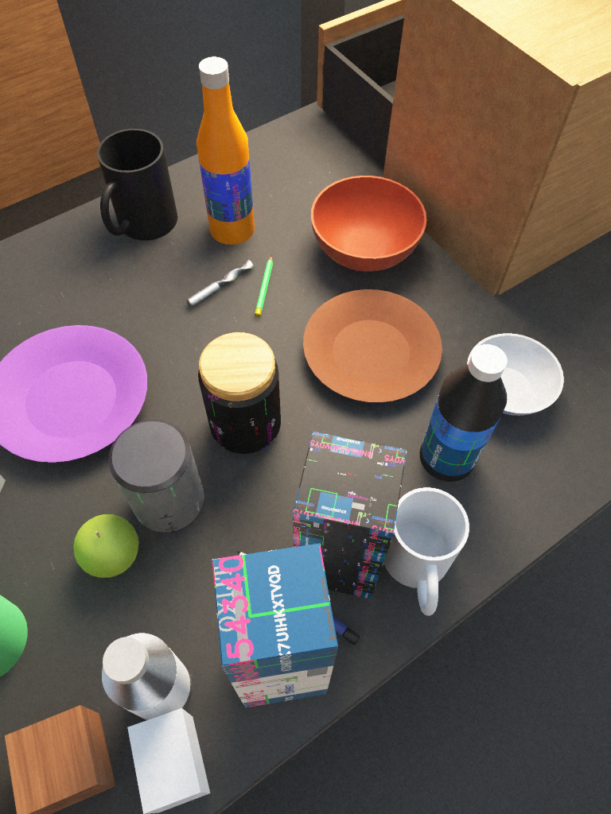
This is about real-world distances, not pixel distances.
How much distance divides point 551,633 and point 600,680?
129mm

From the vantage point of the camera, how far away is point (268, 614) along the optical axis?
17.00 inches

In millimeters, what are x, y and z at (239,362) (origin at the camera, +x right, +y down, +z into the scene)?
(-63, -42, 640)

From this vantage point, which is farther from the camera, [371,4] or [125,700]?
[371,4]

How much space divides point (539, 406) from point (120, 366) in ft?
1.555

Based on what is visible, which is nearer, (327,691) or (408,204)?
(327,691)

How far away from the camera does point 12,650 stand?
603 millimetres

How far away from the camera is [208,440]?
737 millimetres

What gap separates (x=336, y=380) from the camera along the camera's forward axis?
763 millimetres

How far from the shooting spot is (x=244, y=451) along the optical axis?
2.359 ft

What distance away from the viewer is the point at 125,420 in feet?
2.394

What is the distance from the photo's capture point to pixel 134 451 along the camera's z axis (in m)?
0.608

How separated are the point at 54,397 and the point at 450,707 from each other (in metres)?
1.070

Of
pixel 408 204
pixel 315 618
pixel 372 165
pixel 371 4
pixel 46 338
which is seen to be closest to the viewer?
pixel 315 618

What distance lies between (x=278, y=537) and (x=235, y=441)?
109 millimetres

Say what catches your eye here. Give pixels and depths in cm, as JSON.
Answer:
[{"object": "mug", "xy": [426, 535], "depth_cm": 68.0}, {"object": "cube", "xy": [59, 761], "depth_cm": 52.5}]

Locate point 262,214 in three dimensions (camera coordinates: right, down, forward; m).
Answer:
(-0.059, -0.263, 0.914)

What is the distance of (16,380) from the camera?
2.500ft
